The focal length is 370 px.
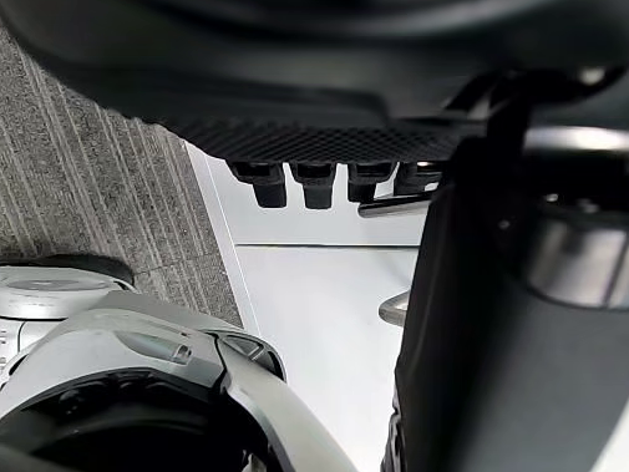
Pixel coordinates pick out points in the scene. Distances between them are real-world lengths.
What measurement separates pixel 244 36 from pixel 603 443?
2.75 inches

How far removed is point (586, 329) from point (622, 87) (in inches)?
1.20

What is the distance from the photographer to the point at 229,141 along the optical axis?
77 millimetres

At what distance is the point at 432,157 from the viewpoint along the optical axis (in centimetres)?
7.7

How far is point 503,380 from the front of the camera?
42mm

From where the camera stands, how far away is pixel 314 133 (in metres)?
0.072

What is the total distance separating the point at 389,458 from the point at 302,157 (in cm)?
6.4

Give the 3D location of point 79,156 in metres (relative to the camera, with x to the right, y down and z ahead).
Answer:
(-0.331, -0.111, 0.575)

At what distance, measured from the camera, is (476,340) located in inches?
1.71

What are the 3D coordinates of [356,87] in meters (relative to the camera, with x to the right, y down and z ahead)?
(0.006, -0.020, 0.052)

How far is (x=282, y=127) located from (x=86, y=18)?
0.101 feet

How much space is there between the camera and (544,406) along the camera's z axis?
43mm

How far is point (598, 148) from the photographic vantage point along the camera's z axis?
0.045 m

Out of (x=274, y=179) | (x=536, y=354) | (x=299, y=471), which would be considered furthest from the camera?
(x=274, y=179)

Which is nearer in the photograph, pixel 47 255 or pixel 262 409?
pixel 262 409

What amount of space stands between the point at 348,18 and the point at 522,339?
1.62 inches

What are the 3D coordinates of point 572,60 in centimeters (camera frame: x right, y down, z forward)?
(3.1, -2.1, 4.5)

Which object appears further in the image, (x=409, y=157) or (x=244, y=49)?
(x=409, y=157)

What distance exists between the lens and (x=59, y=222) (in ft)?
1.848

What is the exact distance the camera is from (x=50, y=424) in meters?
0.097

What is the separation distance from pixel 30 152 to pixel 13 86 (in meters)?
0.086

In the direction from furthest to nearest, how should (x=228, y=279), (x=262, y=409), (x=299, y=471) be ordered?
(x=228, y=279) → (x=262, y=409) → (x=299, y=471)

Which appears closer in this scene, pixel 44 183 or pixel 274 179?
pixel 274 179
